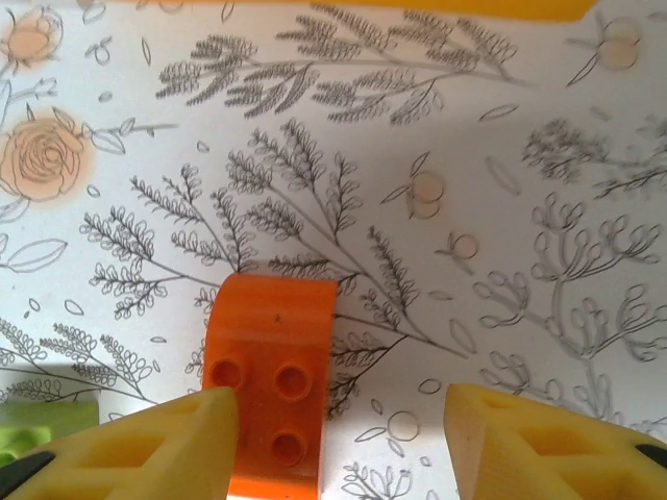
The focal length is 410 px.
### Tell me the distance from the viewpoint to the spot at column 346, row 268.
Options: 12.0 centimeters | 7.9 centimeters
12.0 centimeters

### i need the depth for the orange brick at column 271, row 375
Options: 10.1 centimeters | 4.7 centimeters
10.1 centimeters

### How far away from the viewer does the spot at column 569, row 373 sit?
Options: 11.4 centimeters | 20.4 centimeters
11.4 centimeters

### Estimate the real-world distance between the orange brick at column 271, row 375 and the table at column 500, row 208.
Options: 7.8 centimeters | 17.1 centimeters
7.8 centimeters

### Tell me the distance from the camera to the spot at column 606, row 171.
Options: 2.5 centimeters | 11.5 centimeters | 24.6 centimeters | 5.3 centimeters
11.5 centimeters

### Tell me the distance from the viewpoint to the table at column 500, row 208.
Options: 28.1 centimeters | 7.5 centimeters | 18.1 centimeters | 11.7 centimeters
11.7 centimeters

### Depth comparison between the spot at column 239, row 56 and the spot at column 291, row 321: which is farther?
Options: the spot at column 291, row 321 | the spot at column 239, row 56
the spot at column 239, row 56

